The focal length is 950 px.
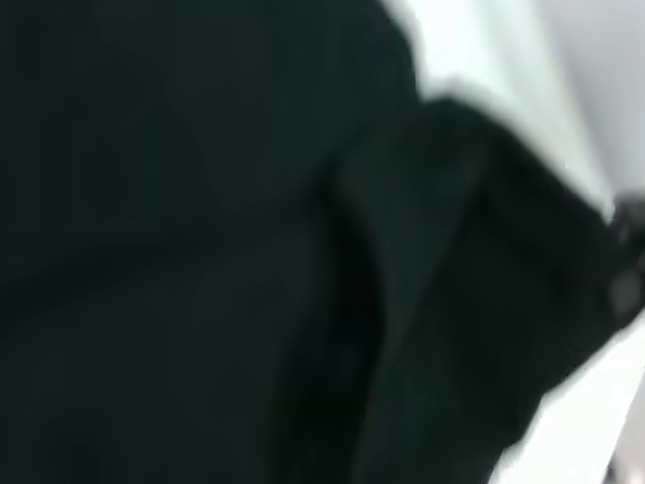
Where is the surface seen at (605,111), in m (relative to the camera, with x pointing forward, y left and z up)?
(0.900, -0.260, 0.121)

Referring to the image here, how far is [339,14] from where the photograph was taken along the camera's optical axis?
46.9cm

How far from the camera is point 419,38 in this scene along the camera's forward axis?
0.582m

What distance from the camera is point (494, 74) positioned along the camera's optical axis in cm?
68.8

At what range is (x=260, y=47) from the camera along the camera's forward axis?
396 mm

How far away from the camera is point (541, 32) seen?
84.3 centimetres

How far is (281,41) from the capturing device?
41.4 centimetres

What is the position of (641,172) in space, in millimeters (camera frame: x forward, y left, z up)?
(904, -292, 65)

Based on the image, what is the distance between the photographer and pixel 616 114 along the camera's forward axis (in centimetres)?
89.7

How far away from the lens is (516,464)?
0.495 meters
